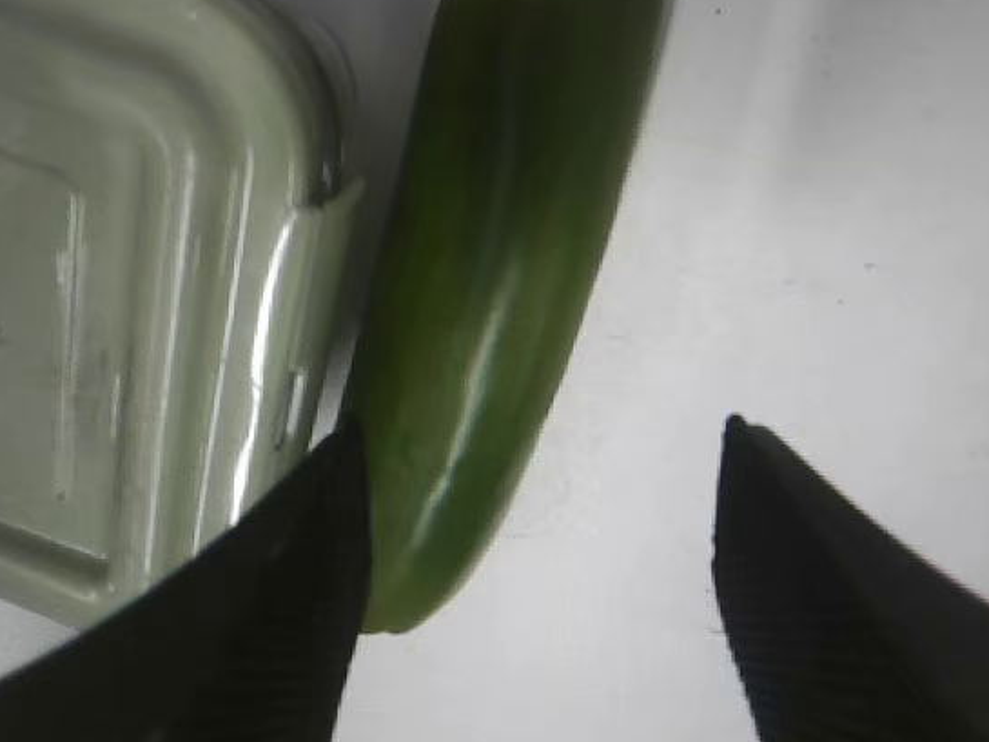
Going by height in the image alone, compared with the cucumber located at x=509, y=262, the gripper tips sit lower.
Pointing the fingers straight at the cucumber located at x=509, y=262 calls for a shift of 0.5 centimeters left and 1.3 centimeters up.
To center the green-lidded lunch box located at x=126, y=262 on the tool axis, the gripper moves 7.0 centimeters left and 1.6 centimeters up.
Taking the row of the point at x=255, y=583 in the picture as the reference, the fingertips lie above it.
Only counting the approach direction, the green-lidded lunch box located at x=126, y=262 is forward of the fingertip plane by 4.5 centimeters.
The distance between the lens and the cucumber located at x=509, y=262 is 16.1 centimeters.
